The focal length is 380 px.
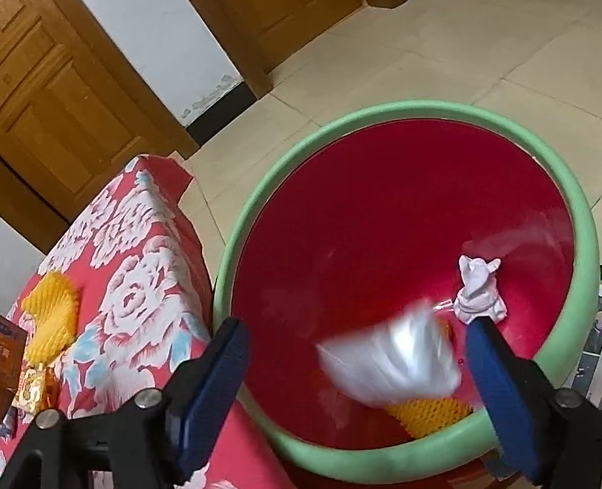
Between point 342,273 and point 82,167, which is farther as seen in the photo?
point 82,167

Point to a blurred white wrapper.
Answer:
(395,362)

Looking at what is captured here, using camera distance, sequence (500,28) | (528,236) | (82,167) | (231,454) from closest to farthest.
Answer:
(231,454) < (528,236) < (500,28) < (82,167)

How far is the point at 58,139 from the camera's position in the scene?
1631 mm

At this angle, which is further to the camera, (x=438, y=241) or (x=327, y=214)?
(x=438, y=241)

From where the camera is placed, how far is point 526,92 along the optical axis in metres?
0.913

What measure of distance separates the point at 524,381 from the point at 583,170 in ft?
2.867

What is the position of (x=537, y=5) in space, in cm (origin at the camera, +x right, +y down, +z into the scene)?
(96.1, -101.4, 113.9)

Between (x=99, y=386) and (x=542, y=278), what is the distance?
37.0cm

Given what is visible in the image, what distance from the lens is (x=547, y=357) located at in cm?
11.9

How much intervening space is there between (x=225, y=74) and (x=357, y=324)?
155.5cm

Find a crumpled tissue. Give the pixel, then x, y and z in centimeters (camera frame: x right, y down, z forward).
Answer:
(479, 293), at (18.1, 5.3, 35.8)

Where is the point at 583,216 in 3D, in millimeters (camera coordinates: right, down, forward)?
(132, -12, 143)

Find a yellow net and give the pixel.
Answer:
(429, 414)

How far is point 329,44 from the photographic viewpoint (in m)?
1.760

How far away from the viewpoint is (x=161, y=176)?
0.463 meters

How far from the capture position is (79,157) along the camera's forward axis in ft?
5.688

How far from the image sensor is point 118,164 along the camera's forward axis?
6.032ft

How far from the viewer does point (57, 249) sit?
44.5 centimetres

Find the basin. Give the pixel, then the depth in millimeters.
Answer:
[584, 228], 139 millimeters

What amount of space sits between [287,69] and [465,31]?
924 millimetres
